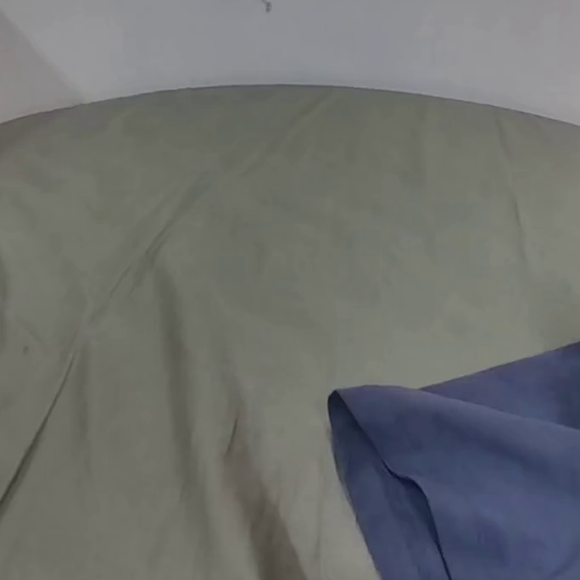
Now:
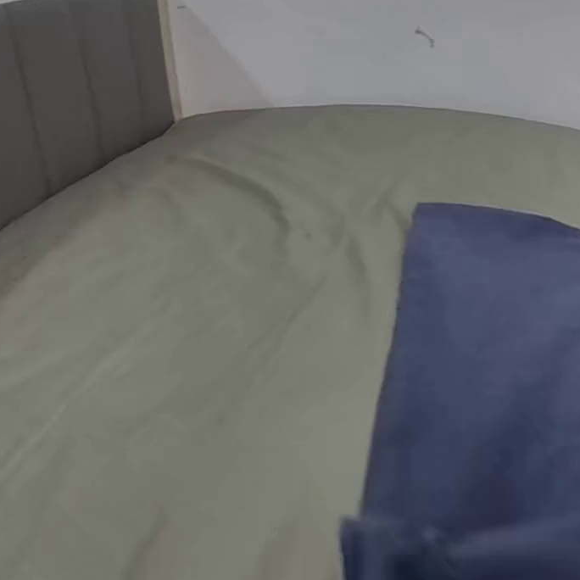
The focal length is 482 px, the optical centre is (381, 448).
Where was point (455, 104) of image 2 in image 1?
[297, 79]
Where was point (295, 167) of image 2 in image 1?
[60, 203]
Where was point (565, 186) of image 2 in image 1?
[425, 186]
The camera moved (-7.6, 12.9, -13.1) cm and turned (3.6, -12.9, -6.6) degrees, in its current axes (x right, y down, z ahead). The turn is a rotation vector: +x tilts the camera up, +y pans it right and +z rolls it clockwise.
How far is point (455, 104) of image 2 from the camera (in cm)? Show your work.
Same point in image 1: (297, 79)
Lens distortion: too large to triangulate
Depth ≈ 87.2 cm
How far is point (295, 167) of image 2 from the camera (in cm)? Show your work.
Same point in image 1: (60, 203)
Lens distortion: too large to triangulate
Depth ≈ 55.1 cm
